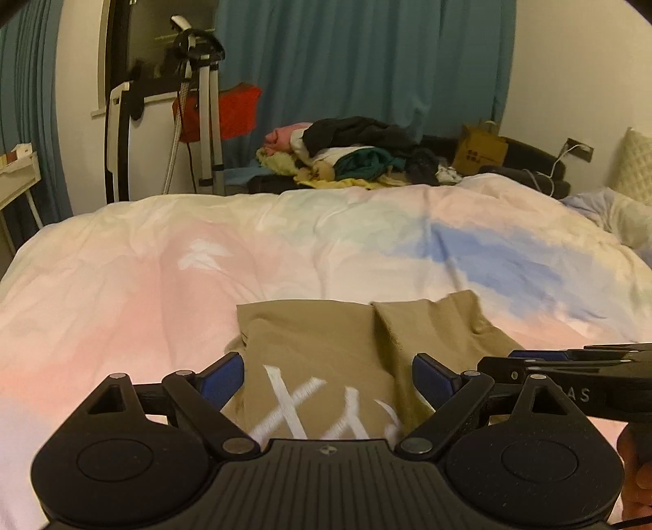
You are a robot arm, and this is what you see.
Input: Estimate the camera's range to the surface at (159, 180). Measure in inches.
Output: In this image, the depth of the surface at (159, 180) is roughly 53.1 inches.
Input: distance the surface at (191, 60) and the bed at (163, 261)
Measure in inches.
Output: Straight-line distance, the surface at (191, 60) to the bed at (163, 261): 30.9 inches.
